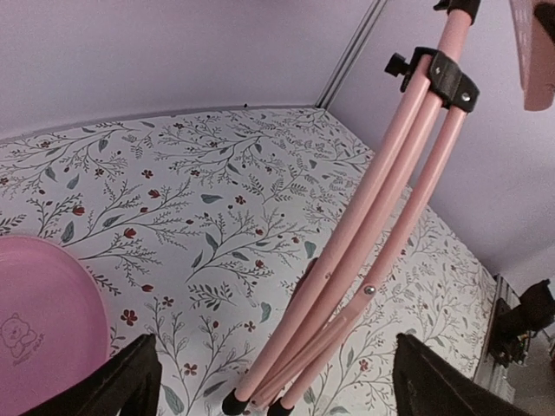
Input: How far is the disc at pixel [43, 329] from me, looking through this camera?
(A) 0.200 m (B) 0.626 m (C) 0.113 m (D) 0.354 m
Output: A
Input: Need depth of pixel [310, 32] from the camera.
(A) 0.632 m (B) 1.016 m
Output: A
Input: What distance is the legs at pixel [363, 251] from the camera at?
(A) 0.178 m (B) 0.081 m
Output: A
Input: closer one? pixel [34, 113] / pixel [291, 87]
(A) pixel [34, 113] (B) pixel [291, 87]
Output: A
